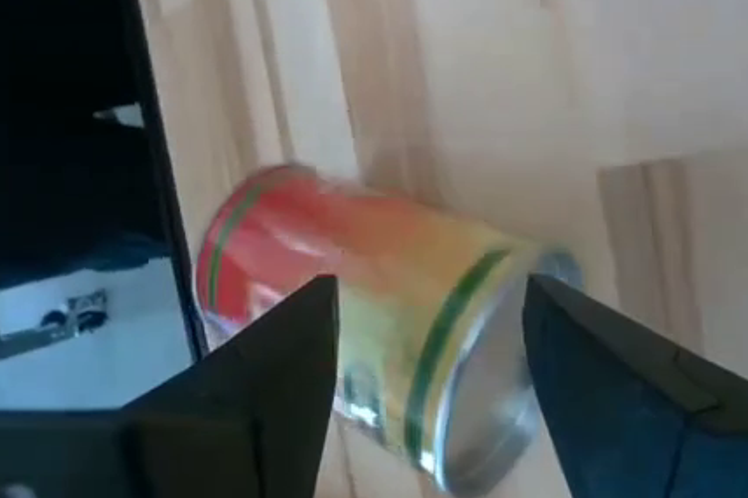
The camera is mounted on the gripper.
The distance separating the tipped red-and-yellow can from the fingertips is 1.3 in.
